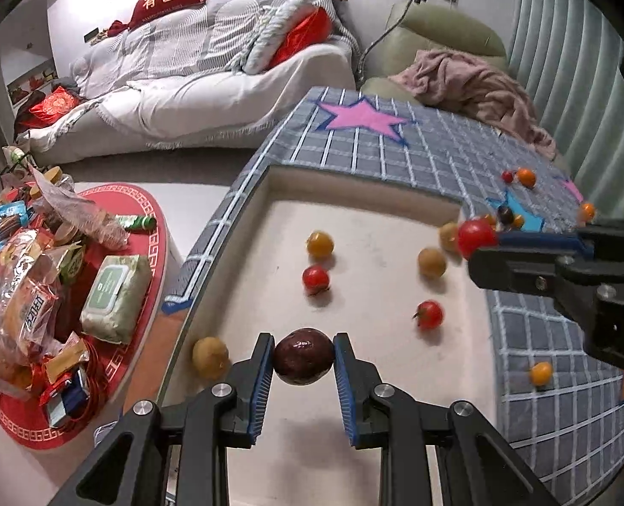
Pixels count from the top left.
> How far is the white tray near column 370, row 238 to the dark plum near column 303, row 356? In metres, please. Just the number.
0.158
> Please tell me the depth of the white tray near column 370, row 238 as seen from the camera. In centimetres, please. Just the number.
23.7
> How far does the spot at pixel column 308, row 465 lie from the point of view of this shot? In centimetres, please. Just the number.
11.9
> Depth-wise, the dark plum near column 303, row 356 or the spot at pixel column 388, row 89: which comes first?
dark plum near column 303, row 356
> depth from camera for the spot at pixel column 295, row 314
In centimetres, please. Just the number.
18.6
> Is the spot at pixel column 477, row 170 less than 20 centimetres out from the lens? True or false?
false
